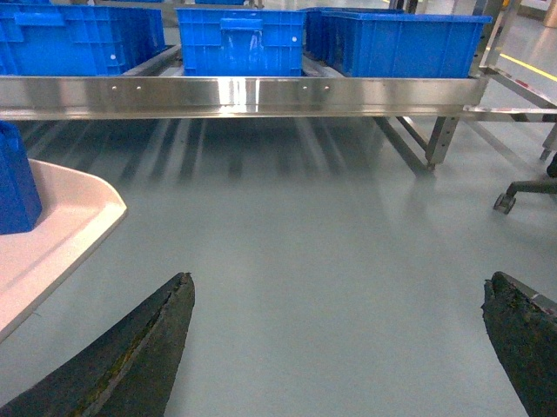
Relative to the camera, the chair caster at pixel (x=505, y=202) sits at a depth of 1.05 meters.
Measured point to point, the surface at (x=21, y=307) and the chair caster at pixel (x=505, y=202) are 1.18 meters apart.
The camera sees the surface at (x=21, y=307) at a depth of 0.22 meters.
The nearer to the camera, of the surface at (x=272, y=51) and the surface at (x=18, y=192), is the surface at (x=18, y=192).
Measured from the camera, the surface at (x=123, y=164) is 1.22 meters away.
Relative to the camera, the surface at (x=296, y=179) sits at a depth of 1.18 meters.
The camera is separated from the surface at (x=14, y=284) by 0.23 meters.
